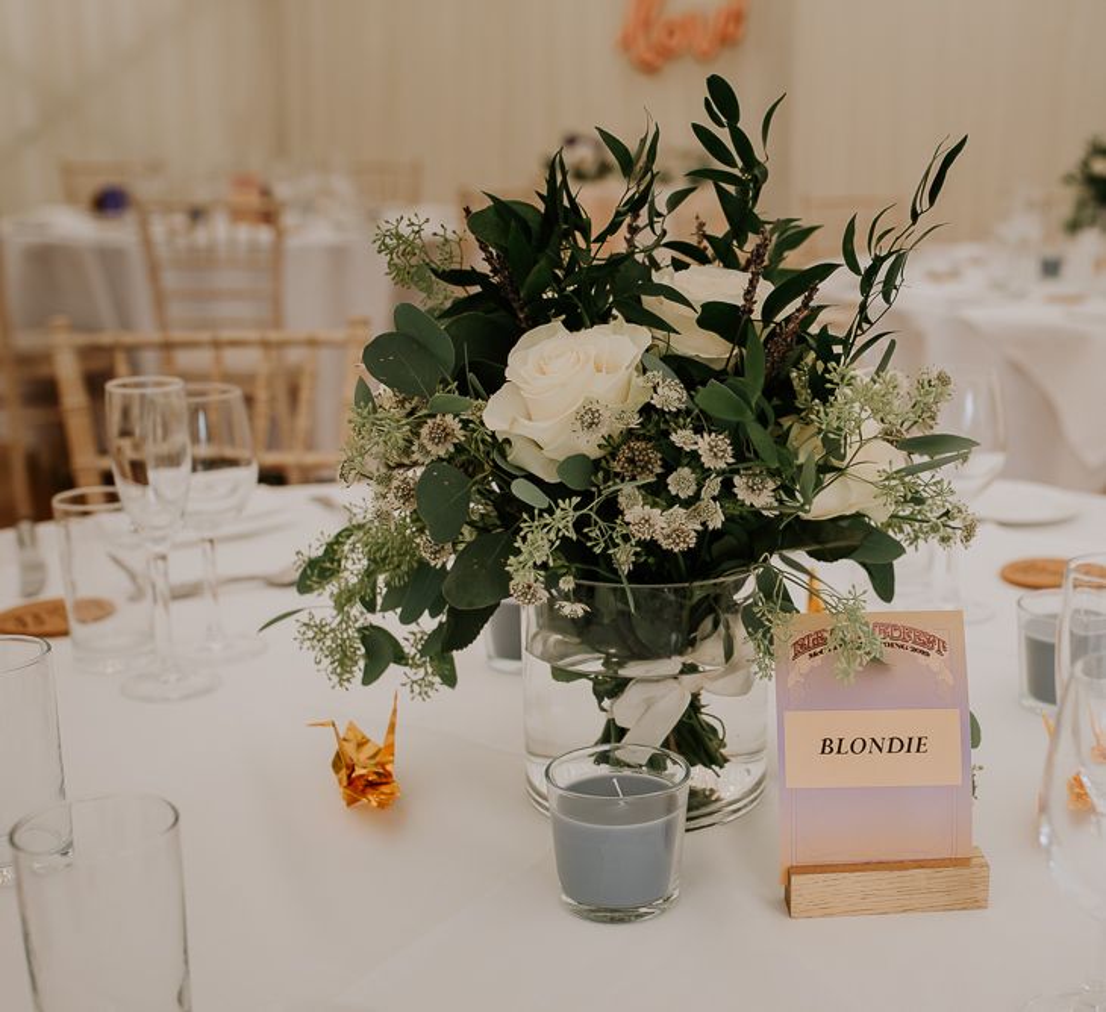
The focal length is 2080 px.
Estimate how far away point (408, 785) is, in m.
1.292
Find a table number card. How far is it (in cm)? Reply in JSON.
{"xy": [876, 743], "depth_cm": 113.5}
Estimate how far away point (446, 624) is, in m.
1.199
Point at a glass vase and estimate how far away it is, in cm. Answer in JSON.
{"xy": [650, 684], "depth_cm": 114.6}
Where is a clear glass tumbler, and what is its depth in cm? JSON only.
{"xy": [103, 905], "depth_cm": 94.2}
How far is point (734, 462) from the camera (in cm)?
110.8
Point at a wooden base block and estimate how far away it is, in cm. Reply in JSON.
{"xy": [890, 887], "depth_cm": 111.8}
